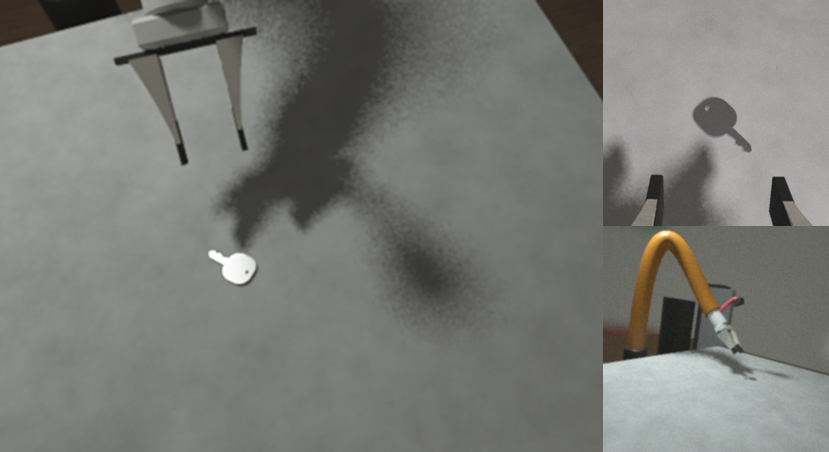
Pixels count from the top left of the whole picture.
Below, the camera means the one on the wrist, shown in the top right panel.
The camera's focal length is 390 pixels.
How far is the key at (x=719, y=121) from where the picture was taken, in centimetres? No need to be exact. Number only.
27
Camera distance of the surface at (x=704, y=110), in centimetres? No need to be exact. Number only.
27
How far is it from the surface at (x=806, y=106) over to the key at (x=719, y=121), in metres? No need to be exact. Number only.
0.07
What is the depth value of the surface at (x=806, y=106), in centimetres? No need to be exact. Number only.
28
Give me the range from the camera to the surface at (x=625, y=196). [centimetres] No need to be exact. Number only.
24
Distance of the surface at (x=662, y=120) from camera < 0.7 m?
yes
